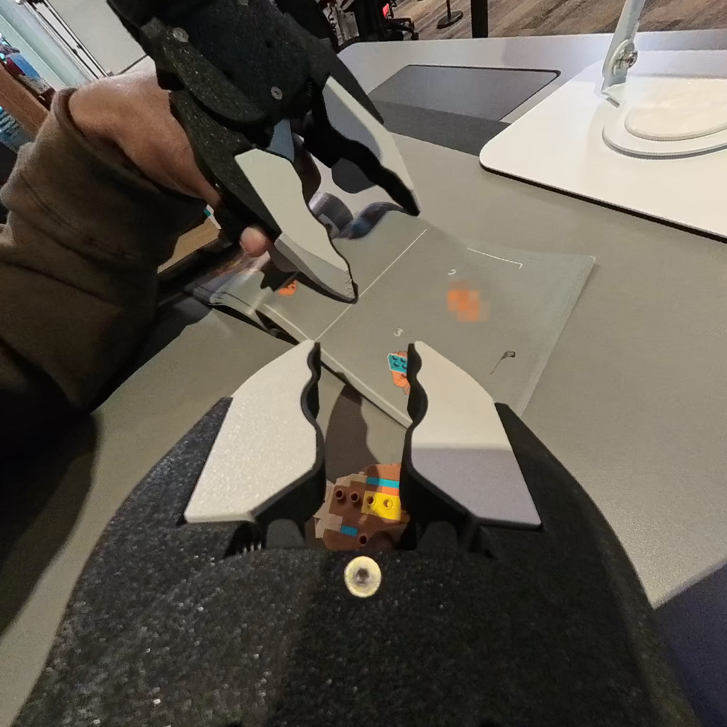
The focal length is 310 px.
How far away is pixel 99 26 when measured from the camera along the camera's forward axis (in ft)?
12.33

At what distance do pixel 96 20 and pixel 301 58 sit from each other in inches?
247.03

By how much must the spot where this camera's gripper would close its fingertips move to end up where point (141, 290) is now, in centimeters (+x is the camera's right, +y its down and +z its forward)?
(-19.0, -5.4, 11.8)

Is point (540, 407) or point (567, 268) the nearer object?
point (540, 407)

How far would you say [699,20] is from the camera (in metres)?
1.58

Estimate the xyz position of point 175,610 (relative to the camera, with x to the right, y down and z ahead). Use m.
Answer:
(-0.028, 0.037, 0.045)

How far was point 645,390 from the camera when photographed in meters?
0.14

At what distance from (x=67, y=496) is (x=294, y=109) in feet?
1.05

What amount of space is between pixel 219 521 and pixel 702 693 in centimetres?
15.4

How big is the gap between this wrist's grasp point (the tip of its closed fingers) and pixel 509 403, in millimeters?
82

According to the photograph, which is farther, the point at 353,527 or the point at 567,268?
the point at 567,268

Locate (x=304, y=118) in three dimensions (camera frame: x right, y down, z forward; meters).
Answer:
(-0.036, -0.152, 0.189)

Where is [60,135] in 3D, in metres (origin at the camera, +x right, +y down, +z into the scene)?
(-0.180, -0.135, 0.181)

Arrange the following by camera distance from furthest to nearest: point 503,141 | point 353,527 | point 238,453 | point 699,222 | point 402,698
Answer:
point 503,141 > point 699,222 > point 353,527 > point 238,453 > point 402,698

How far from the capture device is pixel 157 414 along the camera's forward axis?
0.827 ft

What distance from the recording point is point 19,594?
207mm

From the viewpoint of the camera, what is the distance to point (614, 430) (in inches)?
5.36

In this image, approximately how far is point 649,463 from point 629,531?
0.03 m

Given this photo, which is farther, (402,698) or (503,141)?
(503,141)

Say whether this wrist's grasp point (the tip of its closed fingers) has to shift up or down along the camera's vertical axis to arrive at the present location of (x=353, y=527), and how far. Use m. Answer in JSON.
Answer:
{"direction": "down", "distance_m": 0.082}

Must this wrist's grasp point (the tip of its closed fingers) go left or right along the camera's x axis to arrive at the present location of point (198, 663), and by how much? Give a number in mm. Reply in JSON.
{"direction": "left", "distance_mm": 22}

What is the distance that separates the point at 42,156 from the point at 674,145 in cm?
39.1

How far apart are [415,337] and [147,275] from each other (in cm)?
23.3

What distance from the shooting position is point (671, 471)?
0.12m

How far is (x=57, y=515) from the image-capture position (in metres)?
0.23

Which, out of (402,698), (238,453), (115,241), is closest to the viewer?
(402,698)

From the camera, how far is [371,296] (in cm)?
21.1
